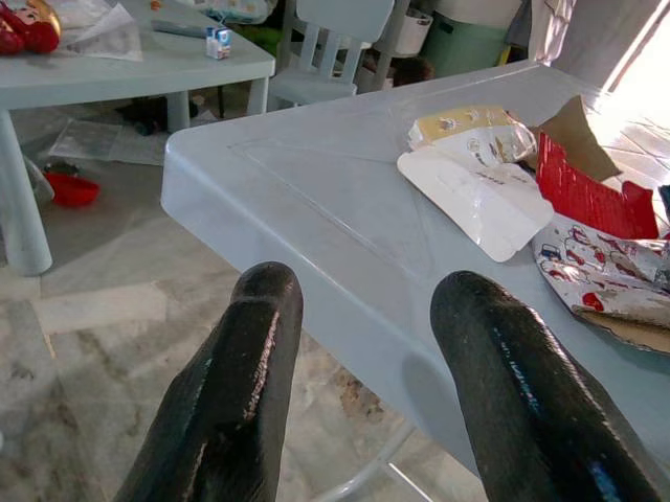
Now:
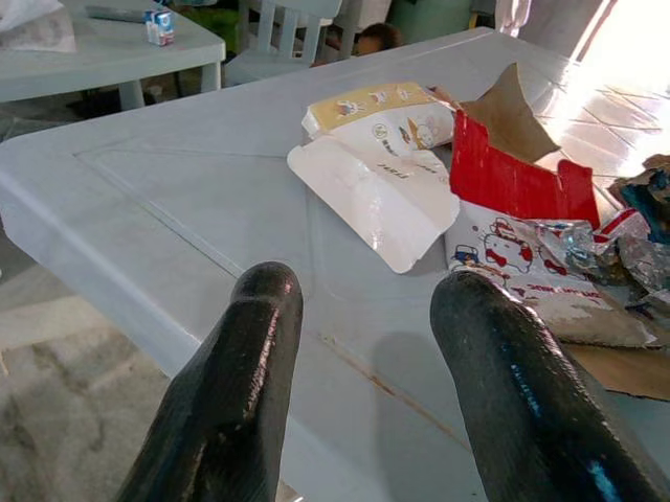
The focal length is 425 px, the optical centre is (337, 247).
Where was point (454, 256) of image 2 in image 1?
[541, 253]
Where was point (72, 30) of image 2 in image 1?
[139, 41]
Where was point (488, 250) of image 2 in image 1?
[568, 250]
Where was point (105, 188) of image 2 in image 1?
[258, 176]
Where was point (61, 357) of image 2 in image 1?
[103, 344]
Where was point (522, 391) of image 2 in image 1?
on the gripper
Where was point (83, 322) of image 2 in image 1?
[124, 313]
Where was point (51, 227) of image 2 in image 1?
[225, 202]
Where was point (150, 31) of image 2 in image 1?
[209, 46]
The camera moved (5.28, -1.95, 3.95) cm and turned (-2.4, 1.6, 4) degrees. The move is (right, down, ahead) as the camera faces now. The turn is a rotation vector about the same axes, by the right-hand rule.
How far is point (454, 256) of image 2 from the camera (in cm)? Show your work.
Match in image 1: (541, 253)
Lens distortion: small
Corrected for the turn = (541, 253) rotated by (2.4, -1.6, -4) degrees = (526, 222)
Shift in x = 526 - 454 = 72 px
Pixels from centre = 526 - 337 = 189 px
Depth = (focal length · move right - pixels from centre · move ahead) / shift = (425 · 5.28 - 189 · 3.95) / 72 = (2244 - 746.55) / 72 = 1497.45 / 72 = 20.8 cm
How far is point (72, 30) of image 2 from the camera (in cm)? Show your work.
Match in image 1: (139, 41)
Lens distortion: small
Corrected for the turn = (139, 41) rotated by (2.4, -1.6, -4) degrees = (105, 31)
Shift in x = 105 - 72 = 33 px
Pixels from centre = 105 - 337 = -232 px
Depth = (focal length · move right - pixels from centre · move ahead) / shift = (425 · 5.28 - (-232) · 3.95) / 33 = (2244 - (-916.4)) / 33 = 3160.4 / 33 = 95.8 cm
